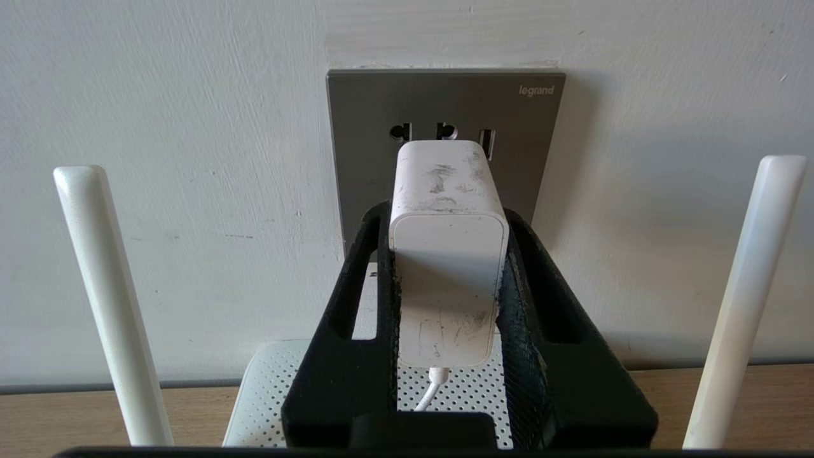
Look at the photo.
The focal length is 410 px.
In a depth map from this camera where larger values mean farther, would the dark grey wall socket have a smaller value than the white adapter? No
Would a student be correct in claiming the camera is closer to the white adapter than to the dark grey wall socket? Yes
